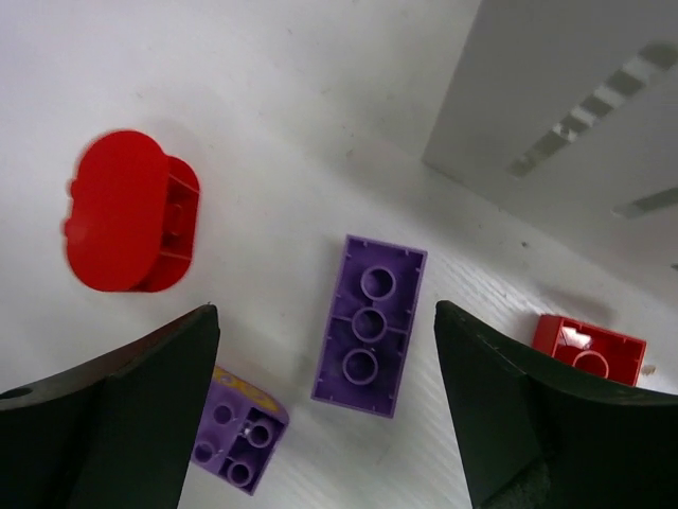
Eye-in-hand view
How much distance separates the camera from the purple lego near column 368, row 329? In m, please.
0.159 meters
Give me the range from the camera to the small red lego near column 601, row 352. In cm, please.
15.3 centimeters
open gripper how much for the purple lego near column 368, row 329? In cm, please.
3.1 centimeters
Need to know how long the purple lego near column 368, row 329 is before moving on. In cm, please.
6.2 centimeters
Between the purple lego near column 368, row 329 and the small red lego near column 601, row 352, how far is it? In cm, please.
8.7 centimeters
